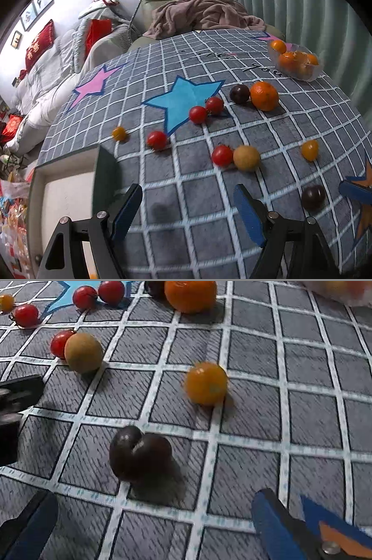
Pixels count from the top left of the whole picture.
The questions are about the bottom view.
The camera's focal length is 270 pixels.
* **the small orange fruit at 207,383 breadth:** 2.3 cm
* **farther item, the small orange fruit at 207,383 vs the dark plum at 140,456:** the small orange fruit
